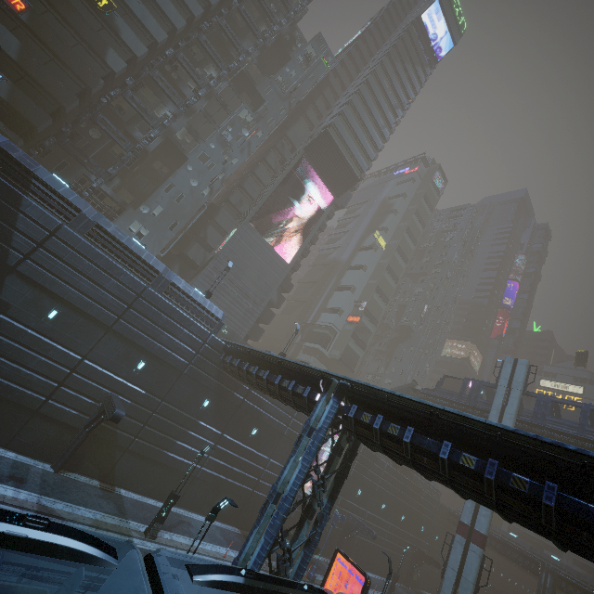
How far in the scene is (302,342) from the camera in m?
61.8

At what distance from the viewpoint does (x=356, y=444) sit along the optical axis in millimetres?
14773

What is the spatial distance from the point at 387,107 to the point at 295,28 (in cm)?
1933

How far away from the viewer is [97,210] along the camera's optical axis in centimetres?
2972

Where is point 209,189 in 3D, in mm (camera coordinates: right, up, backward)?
(-10844, 13253, -36719)

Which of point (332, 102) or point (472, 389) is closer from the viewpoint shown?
point (472, 389)

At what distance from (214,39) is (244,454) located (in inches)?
1900

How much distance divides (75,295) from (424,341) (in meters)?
68.8

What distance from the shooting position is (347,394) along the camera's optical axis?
13.5 meters

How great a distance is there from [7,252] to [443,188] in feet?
289

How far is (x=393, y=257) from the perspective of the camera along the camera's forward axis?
220 ft

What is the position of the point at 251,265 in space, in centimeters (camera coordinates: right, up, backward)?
(-597, 404, -3859)

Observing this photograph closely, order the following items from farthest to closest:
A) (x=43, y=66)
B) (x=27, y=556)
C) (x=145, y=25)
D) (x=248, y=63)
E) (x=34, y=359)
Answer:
(x=248, y=63) > (x=145, y=25) > (x=43, y=66) > (x=34, y=359) > (x=27, y=556)

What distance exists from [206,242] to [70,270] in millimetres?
20862

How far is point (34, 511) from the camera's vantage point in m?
13.9

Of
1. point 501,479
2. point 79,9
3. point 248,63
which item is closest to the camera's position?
point 501,479

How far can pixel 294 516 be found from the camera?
2945 centimetres

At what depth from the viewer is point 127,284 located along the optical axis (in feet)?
66.7

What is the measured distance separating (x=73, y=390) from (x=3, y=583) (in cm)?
1529

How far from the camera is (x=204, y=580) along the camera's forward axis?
23.2 ft

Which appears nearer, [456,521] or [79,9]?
[79,9]

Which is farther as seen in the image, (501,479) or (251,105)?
(251,105)

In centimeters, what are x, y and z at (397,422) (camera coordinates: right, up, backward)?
(399, -498, -1176)
